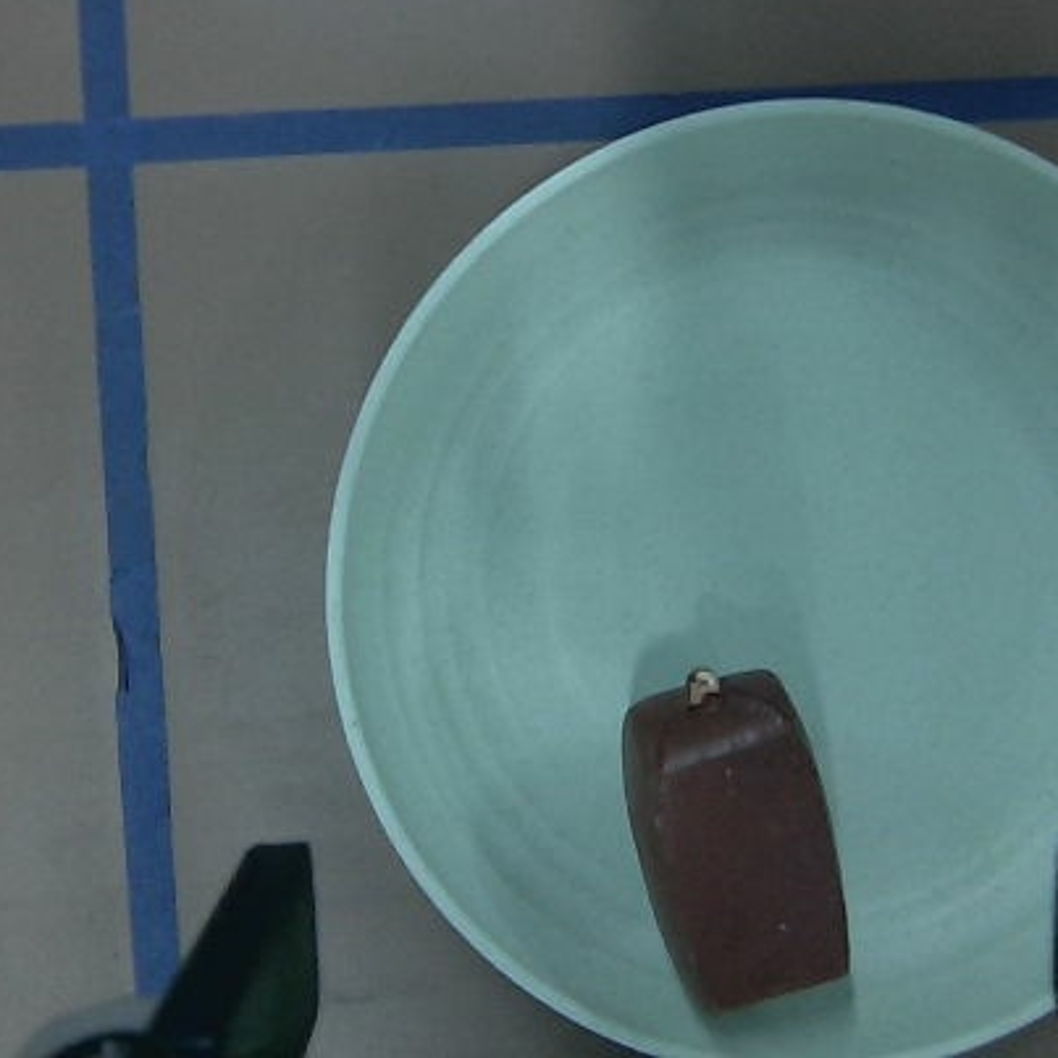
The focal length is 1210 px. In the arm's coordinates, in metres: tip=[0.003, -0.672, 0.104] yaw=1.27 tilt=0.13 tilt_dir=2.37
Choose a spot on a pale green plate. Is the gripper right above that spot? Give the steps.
Pale green plate: pixel (817, 389)
Going straight down, the gripper lands at: (622, 728)
Error right in the picture ≈ 0.047 m
Error up in the picture ≈ 0.068 m
Picture right, in the arm's axes = (cos(yaw), sin(yaw)) = (cos(1.27), sin(1.27)) = (0.296, 0.955)
Picture up, in the arm's axes = (-sin(yaw), cos(yaw)) = (-0.955, 0.296)
Move = error right × picture right + error up × picture up = 0.047 × (0.296, 0.955) + 0.068 × (-0.955, 0.296) = (-0.051, 0.065) m
Goal = tip + move = (0.003, -0.672) + (-0.051, 0.065) = (-0.048, -0.607) m
Distance to move = √((-0.051)² + 0.065²) = 0.083 m
Lined up (within 0.02 m)? 0.083 ≥ 0.02, so no
